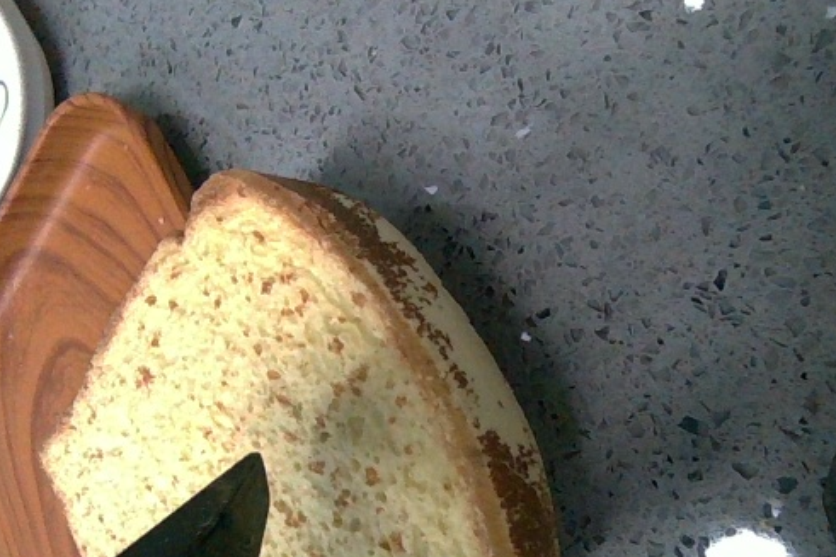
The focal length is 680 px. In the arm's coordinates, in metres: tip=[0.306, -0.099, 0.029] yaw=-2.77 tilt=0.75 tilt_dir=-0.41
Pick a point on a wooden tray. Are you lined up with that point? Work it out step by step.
Wooden tray: pixel (97, 195)
Going straight down, the gripper lands at: (529, 469)
Gap right in the picture: about -0.158 m
Gap up in the picture: about 0.054 m
Picture right, in the arm's axes = (cos(yaw), sin(yaw)) = (cos(-2.77), sin(-2.77)) = (-0.932, -0.363)
Picture up, in the arm's axes = (-sin(yaw), cos(yaw)) = (0.363, -0.932)
Move = gap right * picture right + gap up * picture up = -0.158 * (-0.932, -0.363) + 0.054 * (0.363, -0.932) = (0.167, 0.007) m
Target = tip + move = (0.306, -0.099) + (0.167, 0.007) = (0.473, -0.092) m
Distance to move = sqrt(0.167^2 + 0.007^2) = 0.167 m
Lined up (within 0.02 m)? 0.167 >= 0.02, so no
